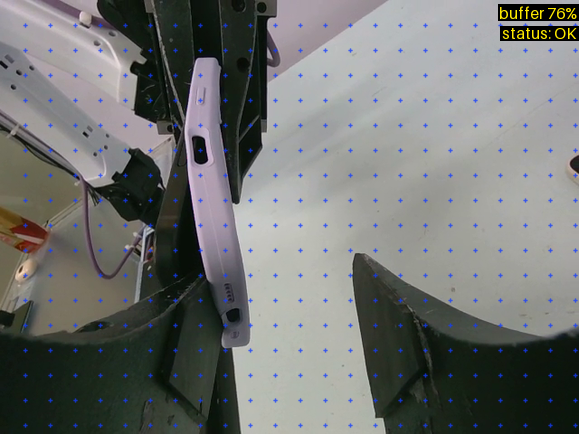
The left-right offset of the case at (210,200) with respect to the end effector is 2.7 cm to the left.
